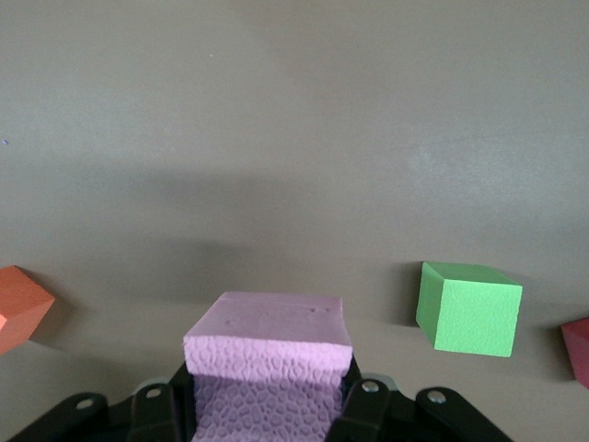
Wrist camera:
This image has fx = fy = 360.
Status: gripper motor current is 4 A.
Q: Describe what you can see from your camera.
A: Several colored foam-like blocks sit against a plain grey surface. Black gripper parts reach in from the bottom edge around one of the blocks, and some of the other blocks are cut off by the sides of the view.
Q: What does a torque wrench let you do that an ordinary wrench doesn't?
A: It lets you tighten a fastener to a specific, measured torque.
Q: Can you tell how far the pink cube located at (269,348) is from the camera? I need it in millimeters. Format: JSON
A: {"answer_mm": 124}
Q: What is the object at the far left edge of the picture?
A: An orange block, partly cut off.
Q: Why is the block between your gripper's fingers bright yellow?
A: It isn't yellow; it's light purple.
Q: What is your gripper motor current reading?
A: My gripper motor current is 4 A.
